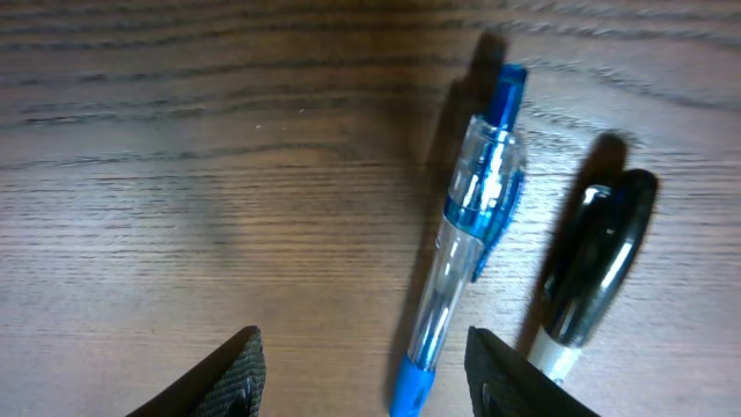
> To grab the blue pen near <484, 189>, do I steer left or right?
right
